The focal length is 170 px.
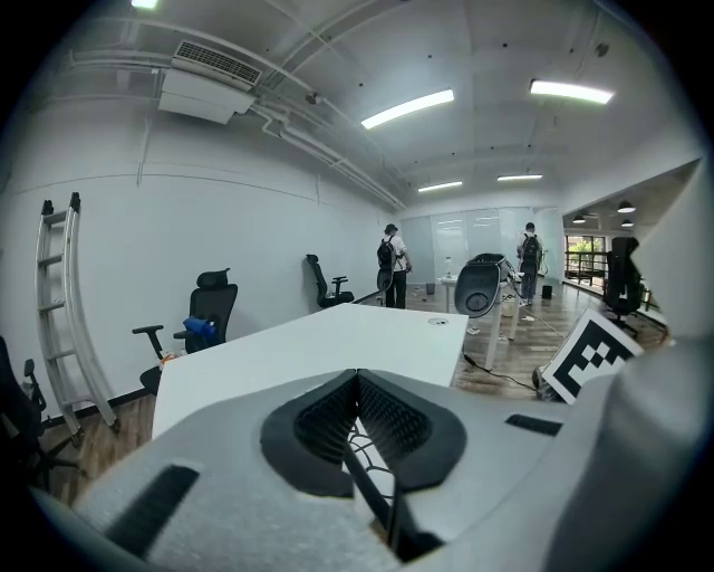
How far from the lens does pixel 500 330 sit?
173.8cm

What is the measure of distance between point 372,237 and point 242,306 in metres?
3.522

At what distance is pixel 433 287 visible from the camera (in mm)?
4033

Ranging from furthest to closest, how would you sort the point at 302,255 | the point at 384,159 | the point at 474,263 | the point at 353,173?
1. the point at 384,159
2. the point at 353,173
3. the point at 302,255
4. the point at 474,263

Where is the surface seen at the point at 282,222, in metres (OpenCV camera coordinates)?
(-1.089, -0.935, 2.307)

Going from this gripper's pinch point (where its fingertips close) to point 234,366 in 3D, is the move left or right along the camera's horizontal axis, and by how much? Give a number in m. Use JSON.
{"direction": "left", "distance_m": 0.314}

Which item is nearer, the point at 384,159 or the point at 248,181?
the point at 248,181

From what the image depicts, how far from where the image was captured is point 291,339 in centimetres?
51.2

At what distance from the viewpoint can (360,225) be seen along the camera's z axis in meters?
3.990

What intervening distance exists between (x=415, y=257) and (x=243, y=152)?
5197 mm

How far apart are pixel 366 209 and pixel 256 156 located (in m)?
2.937

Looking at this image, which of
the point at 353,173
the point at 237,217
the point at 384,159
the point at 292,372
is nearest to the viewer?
the point at 292,372

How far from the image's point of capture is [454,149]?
10.620 feet

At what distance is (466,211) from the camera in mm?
4480

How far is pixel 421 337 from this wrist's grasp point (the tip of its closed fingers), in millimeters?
388

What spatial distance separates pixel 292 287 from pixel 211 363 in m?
2.188

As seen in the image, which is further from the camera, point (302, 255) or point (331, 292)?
point (331, 292)

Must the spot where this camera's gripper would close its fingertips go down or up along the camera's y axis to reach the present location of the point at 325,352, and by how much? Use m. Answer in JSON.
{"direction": "down", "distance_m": 0.124}

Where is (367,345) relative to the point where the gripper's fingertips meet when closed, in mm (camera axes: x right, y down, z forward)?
(23, 110, 333)

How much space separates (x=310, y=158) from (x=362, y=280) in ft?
9.286

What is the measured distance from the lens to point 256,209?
76.64 inches

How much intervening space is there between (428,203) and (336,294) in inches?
183.08

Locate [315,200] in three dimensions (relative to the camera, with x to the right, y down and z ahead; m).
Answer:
(-0.740, -1.543, 2.817)

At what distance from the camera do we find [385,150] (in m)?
3.434

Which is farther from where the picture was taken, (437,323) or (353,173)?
(353,173)

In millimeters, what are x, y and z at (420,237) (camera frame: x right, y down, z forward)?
(2122, -1605, 5283)

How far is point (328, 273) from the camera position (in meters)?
3.098
